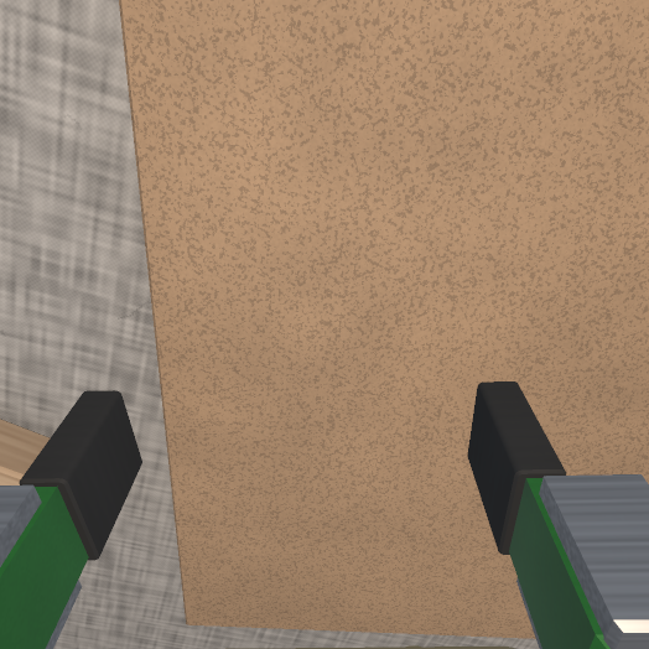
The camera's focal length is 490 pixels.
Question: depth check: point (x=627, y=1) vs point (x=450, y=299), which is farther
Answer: point (x=450, y=299)

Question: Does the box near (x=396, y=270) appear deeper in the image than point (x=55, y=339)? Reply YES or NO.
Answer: NO

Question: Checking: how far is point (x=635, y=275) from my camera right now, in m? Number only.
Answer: 0.115

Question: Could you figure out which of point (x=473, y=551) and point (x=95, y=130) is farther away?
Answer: point (x=473, y=551)

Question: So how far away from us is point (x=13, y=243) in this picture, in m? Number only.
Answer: 0.147

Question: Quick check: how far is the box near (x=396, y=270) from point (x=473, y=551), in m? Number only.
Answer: 0.106

